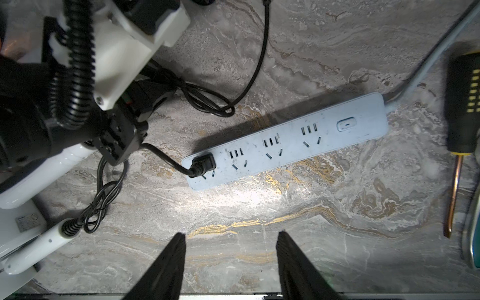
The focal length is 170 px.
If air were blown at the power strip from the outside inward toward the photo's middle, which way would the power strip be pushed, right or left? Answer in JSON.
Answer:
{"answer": "left"}
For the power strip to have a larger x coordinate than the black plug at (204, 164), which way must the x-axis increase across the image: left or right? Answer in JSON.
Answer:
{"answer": "right"}
